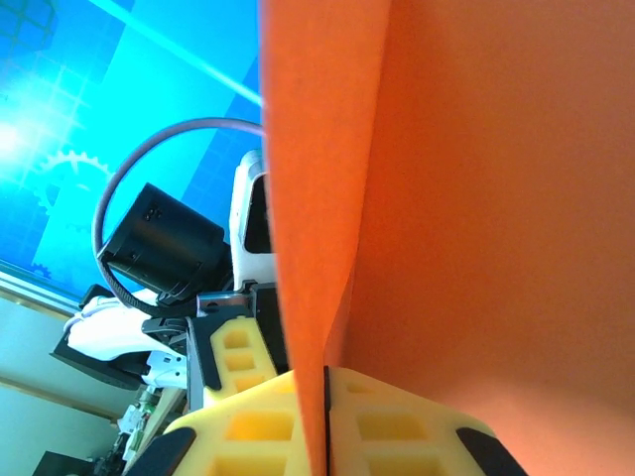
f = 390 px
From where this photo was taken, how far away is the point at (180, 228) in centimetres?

23.7 centimetres.

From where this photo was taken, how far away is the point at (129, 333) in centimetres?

39.2 centimetres.

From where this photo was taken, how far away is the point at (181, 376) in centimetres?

47.6 centimetres.

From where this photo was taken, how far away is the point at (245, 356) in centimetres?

14.2 centimetres.

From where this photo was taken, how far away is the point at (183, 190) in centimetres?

66.4 centimetres.

